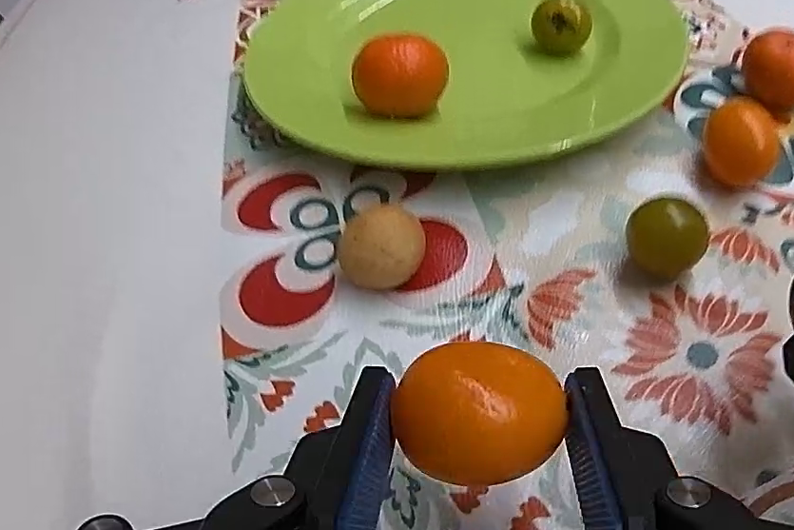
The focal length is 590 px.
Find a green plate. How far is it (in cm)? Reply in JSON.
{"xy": [335, 65], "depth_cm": 27.4}
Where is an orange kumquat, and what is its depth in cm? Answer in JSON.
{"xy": [479, 412], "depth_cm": 10.7}
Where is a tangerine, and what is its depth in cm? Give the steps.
Position in the image: (398, 74)
Edges: (352, 77), (448, 77)
Size in the image = 448 - 352 = 96 px
Real size ~ 3.9 cm
Distance from the camera = focal length * real size / size in the image = 590 * 3.9 / 96 = 24.0 cm
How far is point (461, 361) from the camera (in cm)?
11.2
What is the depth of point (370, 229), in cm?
18.4
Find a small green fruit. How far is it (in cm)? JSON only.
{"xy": [560, 24], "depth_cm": 25.9}
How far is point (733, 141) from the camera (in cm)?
20.4
